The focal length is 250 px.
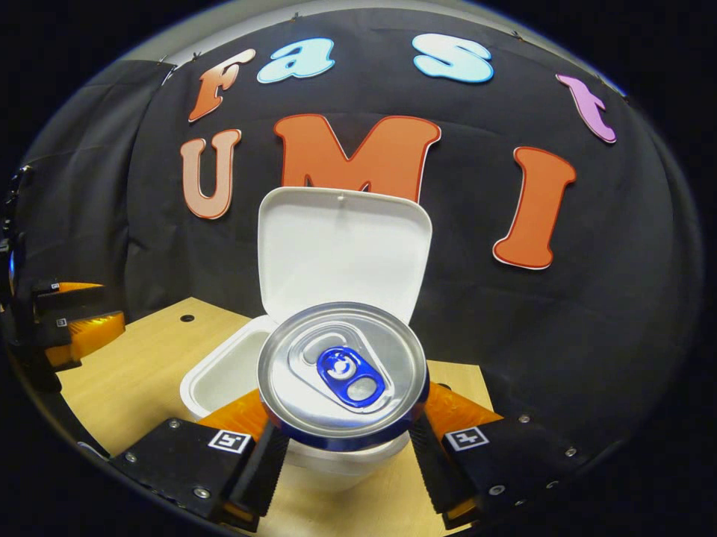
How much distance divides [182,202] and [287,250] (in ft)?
2.009

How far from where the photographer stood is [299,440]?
0.074 metres

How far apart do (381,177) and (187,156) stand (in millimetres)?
595

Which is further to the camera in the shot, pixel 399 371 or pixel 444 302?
pixel 444 302

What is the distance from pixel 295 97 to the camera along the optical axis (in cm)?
38.6

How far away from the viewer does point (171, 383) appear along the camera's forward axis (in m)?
0.366

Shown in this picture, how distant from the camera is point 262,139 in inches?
17.70

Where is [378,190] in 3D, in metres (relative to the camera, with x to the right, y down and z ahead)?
(0.041, -0.175, 0.449)

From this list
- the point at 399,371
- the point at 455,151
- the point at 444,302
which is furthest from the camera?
the point at 444,302

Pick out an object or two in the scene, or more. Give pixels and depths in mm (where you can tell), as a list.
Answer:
- counter (125, 373)
- garbage bin (223, 373): 205 mm
- pop can (343, 373): 87 mm
- lid (343, 249): 254 mm

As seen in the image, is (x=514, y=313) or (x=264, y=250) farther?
(x=514, y=313)

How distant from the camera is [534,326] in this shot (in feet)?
1.601

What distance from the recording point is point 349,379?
0.281 ft

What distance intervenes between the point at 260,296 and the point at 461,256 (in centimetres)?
55.4

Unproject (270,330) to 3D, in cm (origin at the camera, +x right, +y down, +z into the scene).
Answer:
(-11.1, 8.9, 28.0)

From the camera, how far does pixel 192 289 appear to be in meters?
0.752

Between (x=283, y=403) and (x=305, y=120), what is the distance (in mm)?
542

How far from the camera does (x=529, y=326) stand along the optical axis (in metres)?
0.493
